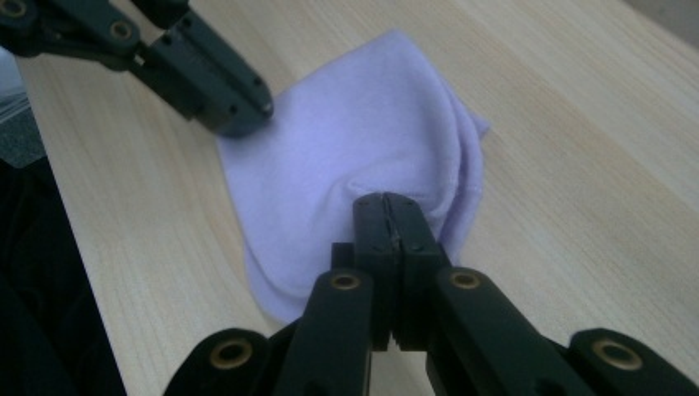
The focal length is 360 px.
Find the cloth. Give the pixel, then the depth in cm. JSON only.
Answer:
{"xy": [363, 149], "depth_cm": 10.9}

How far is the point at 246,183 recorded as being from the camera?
125 mm

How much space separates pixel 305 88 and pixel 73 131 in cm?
11.6

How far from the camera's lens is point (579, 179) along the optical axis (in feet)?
0.418

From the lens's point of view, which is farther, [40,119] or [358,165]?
[40,119]

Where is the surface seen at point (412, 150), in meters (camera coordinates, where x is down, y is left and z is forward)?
(-0.013, -0.018, 0.102)

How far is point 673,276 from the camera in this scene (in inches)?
4.45

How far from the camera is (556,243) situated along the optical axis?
121mm

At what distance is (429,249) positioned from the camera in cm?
7.2

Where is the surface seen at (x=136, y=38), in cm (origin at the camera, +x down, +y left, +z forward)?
(-4.5, 6.0, 10.1)

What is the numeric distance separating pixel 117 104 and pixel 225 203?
0.252 feet

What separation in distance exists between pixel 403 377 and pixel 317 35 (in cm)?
14.5

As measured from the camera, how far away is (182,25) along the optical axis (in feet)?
0.366

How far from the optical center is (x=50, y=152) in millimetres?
158

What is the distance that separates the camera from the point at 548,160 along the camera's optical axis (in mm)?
131

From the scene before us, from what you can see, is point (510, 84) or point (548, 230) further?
point (510, 84)

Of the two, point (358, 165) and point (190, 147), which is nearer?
point (358, 165)
